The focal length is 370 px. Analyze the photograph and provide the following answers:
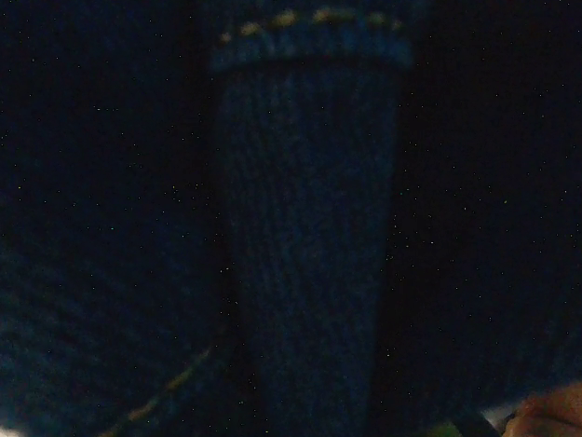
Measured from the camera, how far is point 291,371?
0.067 meters

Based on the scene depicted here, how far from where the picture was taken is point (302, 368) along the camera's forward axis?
0.218ft

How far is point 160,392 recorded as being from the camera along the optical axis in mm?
59

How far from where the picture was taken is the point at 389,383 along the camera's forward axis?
0.062m

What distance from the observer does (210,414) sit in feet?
0.191
